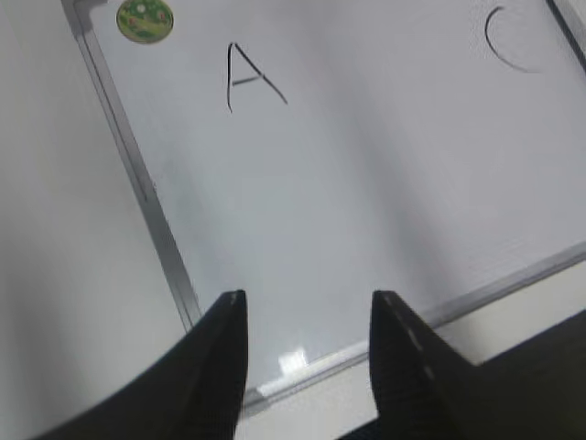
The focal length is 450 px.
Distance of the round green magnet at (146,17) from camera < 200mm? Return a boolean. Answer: False
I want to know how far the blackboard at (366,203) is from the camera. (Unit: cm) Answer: Depth: 47.0cm.
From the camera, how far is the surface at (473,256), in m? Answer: Somewhere near 0.480m.
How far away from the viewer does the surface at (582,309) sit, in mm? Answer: Maybe 490mm.
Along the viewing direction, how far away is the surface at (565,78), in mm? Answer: About 550mm from the camera.
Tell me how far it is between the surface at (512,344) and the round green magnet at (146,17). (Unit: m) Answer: My estimate is 0.503m.
